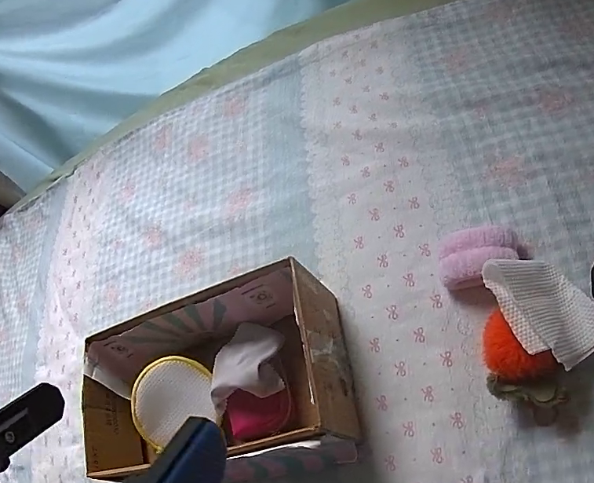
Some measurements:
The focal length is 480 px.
**Question:** Which one's further back, the point at (380, 430) or the point at (507, 368)?
**Answer:** the point at (380, 430)

**Question:** Is the point at (433, 348) more in the foreground than the point at (418, 81)? Yes or no?
**Answer:** yes

**Question:** Depth estimate for the point at (386, 333), please.
**Answer:** 48.3 cm

**Question:** Is the point at (511, 231) more remote from the camera than the point at (349, 152)? Yes or no?
**Answer:** no

